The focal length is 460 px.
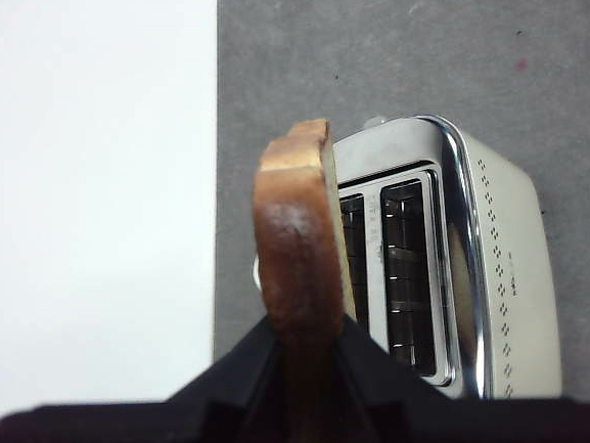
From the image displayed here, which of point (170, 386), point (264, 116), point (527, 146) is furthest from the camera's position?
point (264, 116)

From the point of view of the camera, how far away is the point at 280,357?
0.105 meters

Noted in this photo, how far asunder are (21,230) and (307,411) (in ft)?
1.918

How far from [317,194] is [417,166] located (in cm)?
26.6

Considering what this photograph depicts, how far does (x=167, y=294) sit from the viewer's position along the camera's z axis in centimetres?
70.8

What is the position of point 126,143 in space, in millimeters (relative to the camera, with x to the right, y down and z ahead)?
(-253, -117, 704)

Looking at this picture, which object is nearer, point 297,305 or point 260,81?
point 297,305

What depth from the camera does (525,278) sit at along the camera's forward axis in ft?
1.183

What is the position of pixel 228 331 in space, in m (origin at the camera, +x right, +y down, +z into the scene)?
(-0.106, 0.177, 0.749)

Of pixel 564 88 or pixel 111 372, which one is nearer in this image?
pixel 564 88

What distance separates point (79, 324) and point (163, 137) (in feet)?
1.018

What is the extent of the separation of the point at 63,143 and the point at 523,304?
58.8 centimetres

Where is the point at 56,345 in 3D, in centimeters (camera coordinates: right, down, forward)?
(-29.5, 15.4, 58.8)

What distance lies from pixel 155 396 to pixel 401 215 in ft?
1.600

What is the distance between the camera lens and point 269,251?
9.8 centimetres

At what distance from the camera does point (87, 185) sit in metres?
0.651

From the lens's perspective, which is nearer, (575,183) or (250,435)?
(250,435)

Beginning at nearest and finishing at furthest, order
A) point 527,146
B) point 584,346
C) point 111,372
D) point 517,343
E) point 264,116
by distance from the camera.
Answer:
point 517,343, point 584,346, point 527,146, point 111,372, point 264,116

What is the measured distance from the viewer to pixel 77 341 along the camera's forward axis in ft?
1.988

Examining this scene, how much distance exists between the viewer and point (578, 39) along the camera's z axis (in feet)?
1.465

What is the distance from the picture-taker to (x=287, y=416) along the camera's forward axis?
0.109m

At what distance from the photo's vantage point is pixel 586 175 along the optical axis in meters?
0.426

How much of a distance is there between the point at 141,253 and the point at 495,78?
0.522 m
